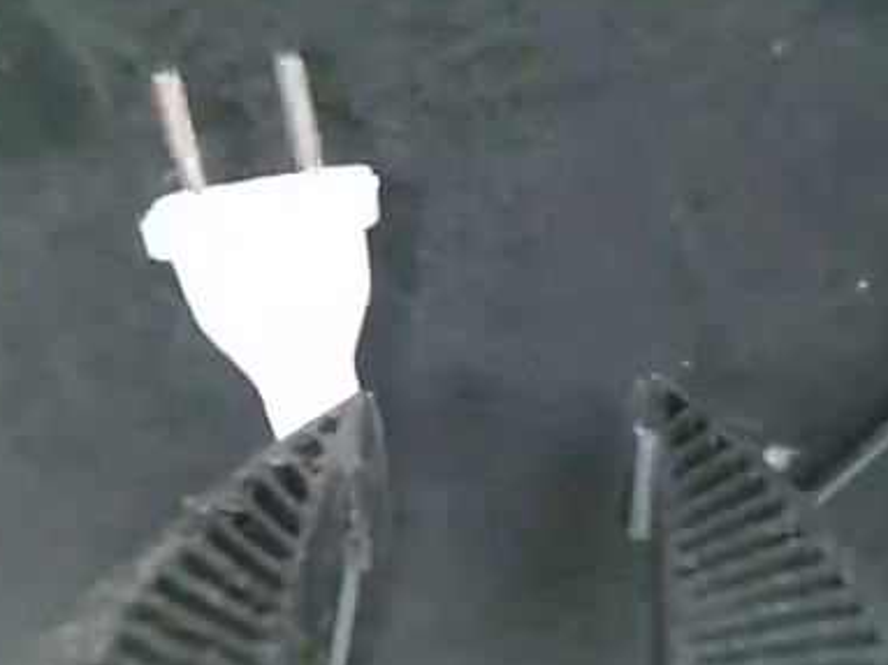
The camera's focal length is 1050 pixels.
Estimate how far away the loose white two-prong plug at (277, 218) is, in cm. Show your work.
Real span ≈ 2.6 cm
Opposite edges: (178, 283), (361, 165)
Span in the image = √((361 - 178)² + (283 - 165)²) = 218 px
Distance from the camera = focal length × real span / span in the image = 1050 × 2.6 / 218 = 12.5 cm
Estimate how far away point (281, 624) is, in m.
0.093
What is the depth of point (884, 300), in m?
0.134
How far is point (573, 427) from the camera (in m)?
0.139
